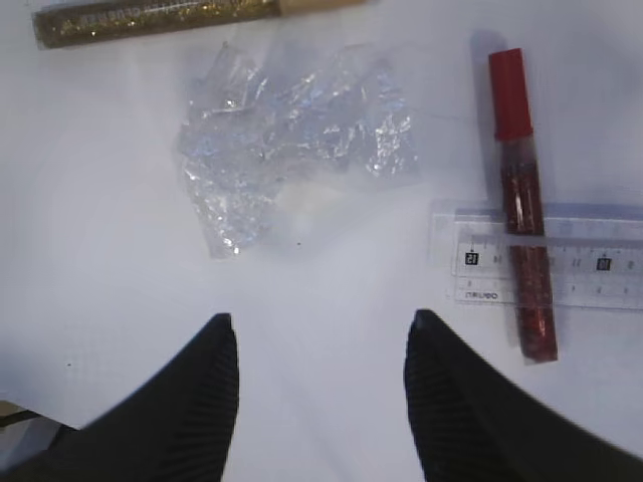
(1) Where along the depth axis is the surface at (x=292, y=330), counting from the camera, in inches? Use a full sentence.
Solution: The depth of the surface at (x=292, y=330) is 9.1 in.
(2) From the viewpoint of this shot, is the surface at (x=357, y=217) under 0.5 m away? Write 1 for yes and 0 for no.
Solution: 1
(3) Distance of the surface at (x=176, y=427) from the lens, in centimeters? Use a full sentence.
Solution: Measured from the camera, the surface at (x=176, y=427) is 7.3 cm away.
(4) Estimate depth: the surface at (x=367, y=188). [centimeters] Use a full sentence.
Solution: The z-distance from the camera to the surface at (x=367, y=188) is 21.2 cm.
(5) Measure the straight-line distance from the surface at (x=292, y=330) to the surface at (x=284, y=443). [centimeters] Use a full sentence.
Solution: The Euclidean distance from the surface at (x=292, y=330) to the surface at (x=284, y=443) measures 6.2 cm.
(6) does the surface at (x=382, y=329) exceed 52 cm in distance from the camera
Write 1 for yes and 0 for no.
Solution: 0
